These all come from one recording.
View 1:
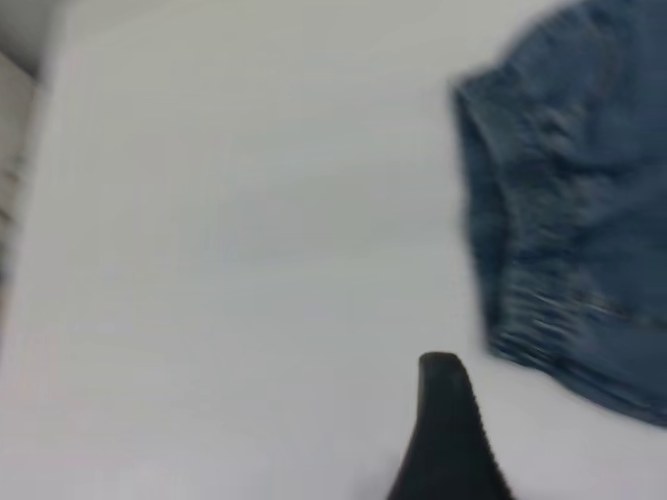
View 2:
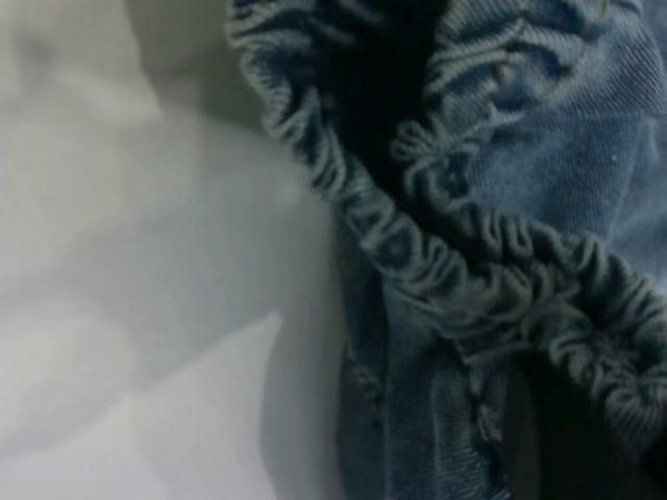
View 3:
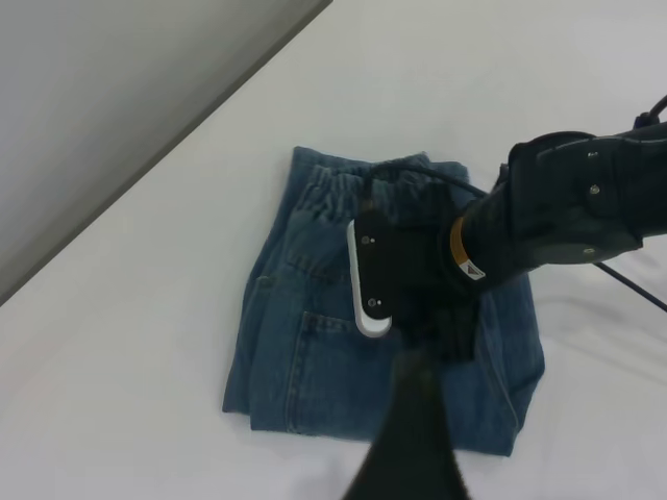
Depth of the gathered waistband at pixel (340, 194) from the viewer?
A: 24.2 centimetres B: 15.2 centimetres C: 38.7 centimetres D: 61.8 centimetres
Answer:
D
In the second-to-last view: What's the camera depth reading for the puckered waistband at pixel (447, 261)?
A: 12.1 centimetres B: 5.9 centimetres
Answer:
A
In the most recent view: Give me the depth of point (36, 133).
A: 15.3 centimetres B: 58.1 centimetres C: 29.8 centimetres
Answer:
B
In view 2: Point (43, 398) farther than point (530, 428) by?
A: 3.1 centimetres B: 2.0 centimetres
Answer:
A
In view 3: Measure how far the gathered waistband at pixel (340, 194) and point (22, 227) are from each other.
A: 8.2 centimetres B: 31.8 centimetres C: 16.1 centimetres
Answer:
B
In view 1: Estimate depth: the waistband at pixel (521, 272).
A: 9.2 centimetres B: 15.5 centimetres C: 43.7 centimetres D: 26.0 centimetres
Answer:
C
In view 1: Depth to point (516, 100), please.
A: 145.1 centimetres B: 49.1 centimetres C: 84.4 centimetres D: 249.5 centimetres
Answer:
B
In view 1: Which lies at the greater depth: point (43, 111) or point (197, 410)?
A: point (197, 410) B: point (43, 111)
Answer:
B
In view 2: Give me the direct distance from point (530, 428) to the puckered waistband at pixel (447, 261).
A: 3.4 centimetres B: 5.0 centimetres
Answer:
A
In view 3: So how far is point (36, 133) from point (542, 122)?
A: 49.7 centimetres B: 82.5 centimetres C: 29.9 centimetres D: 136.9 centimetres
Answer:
A
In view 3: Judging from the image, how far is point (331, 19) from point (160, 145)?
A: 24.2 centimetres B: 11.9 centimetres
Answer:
A
